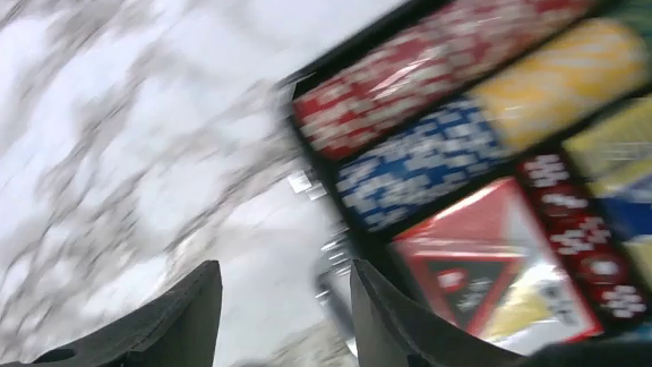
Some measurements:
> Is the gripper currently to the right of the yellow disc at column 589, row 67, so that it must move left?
No.
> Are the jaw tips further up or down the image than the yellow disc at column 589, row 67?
Down.
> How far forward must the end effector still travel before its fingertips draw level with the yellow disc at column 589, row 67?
Roughly 9.7 centimetres.
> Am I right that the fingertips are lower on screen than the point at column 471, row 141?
Yes.
